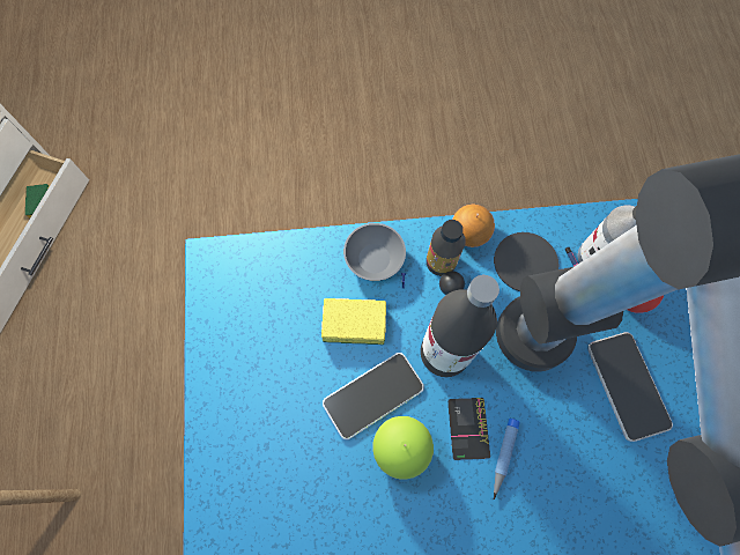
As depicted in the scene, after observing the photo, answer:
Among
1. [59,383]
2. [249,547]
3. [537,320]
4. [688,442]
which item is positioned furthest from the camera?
[59,383]

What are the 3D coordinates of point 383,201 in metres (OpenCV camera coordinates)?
(0.040, -0.225, 1.704)

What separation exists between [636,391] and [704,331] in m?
0.450

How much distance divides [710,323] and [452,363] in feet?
1.221

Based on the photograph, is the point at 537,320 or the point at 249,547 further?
the point at 249,547

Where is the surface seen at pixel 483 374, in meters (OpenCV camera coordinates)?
(0.171, 0.145, 0.858)

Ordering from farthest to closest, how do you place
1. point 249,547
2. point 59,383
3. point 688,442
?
point 59,383, point 249,547, point 688,442

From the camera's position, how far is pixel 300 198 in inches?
67.13

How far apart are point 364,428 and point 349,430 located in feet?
0.071

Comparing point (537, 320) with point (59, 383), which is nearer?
point (537, 320)

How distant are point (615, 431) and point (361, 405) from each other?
1.218 feet

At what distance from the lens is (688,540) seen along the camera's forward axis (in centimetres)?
78.3

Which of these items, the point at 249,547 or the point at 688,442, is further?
the point at 249,547

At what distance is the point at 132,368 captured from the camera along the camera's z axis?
1528 millimetres

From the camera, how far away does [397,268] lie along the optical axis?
2.895 ft

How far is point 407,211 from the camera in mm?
1694

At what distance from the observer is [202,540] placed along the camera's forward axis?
77.7cm

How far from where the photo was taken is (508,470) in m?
0.812

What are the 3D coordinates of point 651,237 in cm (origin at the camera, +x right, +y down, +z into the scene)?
(21.4, -3.0, 43.6)

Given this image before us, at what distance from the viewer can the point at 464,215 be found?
0.882 metres

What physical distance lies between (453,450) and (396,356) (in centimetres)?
15.7

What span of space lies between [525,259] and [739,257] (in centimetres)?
53.9

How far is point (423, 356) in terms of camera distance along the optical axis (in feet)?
2.750
